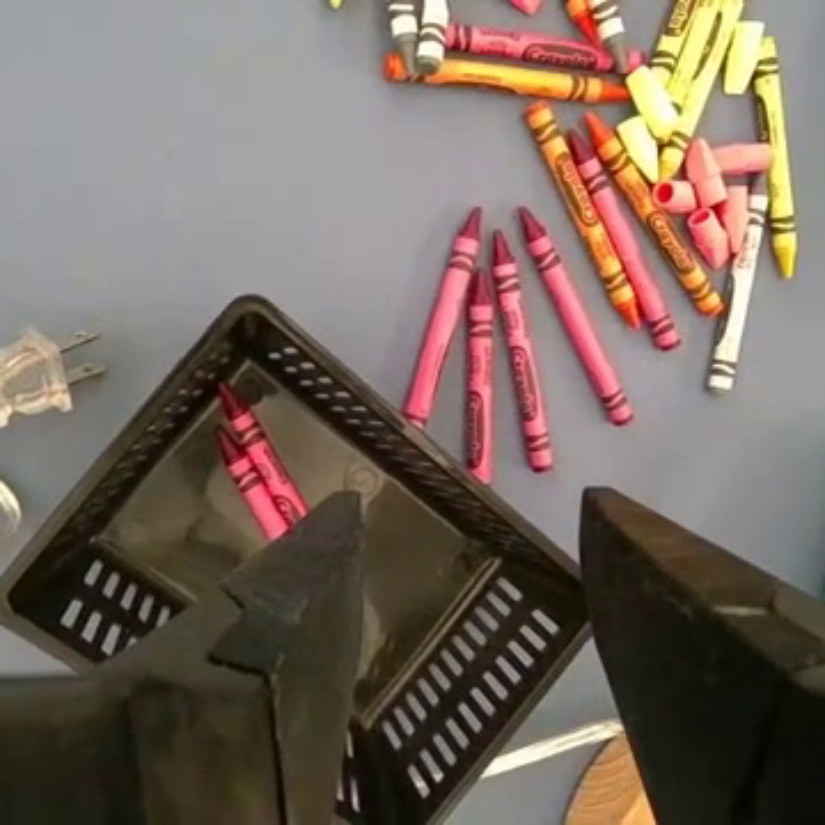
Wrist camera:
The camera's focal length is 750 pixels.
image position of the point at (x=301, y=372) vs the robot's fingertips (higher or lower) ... higher
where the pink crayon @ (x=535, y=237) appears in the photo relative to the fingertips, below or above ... above
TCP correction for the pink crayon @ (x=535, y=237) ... right: 4.0 centimeters, up: 1.9 centimeters
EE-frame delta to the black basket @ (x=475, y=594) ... right: 1.9 centimeters, down: 10.9 centimeters, forward: 14.5 centimeters
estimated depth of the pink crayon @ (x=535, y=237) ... 27.3 centimeters
